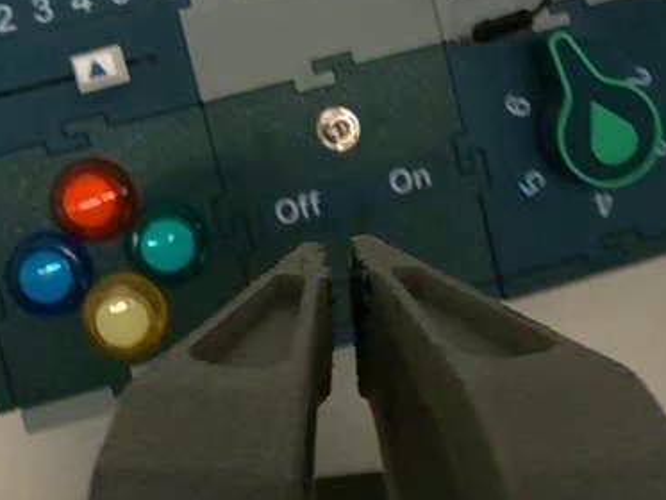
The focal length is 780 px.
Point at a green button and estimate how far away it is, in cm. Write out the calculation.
Position in the image: (165, 238)
Edge pixels: (136, 245), (197, 245)
Span in pixels = 197 - 136 = 61 px
Physical span: about 2.3 cm
Depth = focal length * physical span / span in pixels = 780 * 2.3 / 61 = 29.4 cm
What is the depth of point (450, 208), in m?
0.315
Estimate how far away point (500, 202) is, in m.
0.317
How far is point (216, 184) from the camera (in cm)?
30.5
